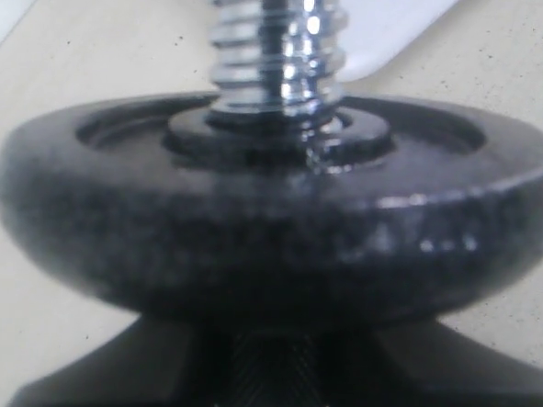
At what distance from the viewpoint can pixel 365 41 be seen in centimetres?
24.6

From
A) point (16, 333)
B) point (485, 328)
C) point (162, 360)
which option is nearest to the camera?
point (162, 360)

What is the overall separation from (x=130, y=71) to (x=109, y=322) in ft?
0.553

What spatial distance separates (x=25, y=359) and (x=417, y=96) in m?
0.272

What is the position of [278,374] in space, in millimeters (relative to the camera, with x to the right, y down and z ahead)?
(1, 34, 93)

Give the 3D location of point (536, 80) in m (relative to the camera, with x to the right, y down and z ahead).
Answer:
(0.120, -0.056, 0.208)

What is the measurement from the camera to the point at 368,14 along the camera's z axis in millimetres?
251

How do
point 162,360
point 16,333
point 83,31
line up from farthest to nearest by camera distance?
point 83,31, point 16,333, point 162,360

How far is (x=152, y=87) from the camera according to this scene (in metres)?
0.301

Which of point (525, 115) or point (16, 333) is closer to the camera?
point (525, 115)

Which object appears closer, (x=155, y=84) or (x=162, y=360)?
(x=162, y=360)

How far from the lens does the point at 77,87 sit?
33.1 centimetres

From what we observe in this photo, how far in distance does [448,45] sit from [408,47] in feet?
0.064

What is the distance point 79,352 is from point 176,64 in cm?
18.7

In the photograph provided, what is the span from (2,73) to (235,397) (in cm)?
36.8

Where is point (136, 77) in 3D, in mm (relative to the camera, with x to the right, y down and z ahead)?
(-94, -88, 310)

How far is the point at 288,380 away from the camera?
9.4 centimetres

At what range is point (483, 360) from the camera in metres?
0.067

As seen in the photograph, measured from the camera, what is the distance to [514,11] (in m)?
0.221

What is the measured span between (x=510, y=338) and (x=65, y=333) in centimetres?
23.4

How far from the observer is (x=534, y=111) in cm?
20.5

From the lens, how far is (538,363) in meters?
0.181

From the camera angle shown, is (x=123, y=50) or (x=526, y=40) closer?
(x=526, y=40)
